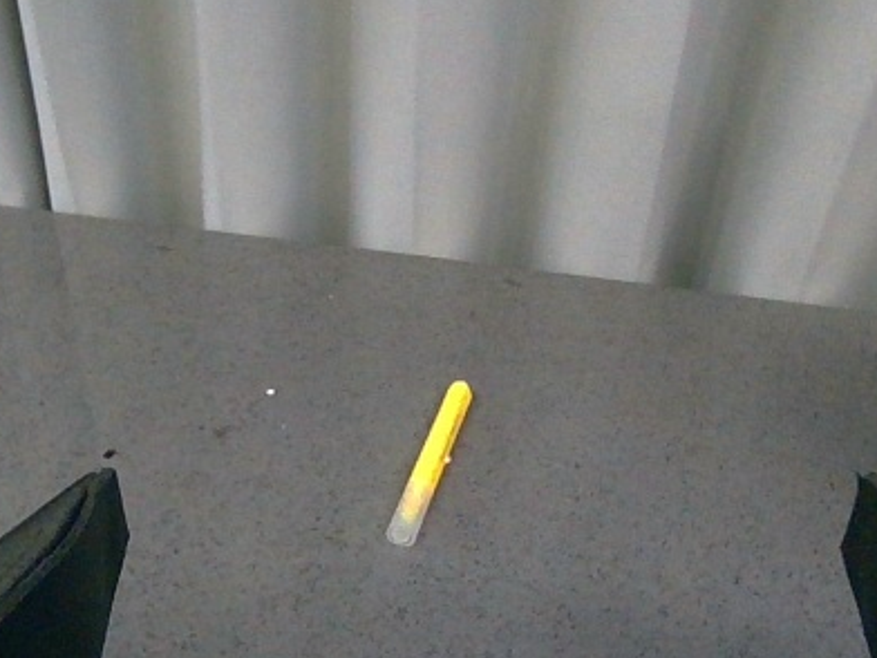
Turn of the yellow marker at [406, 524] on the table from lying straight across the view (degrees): 74
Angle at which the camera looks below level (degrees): 32
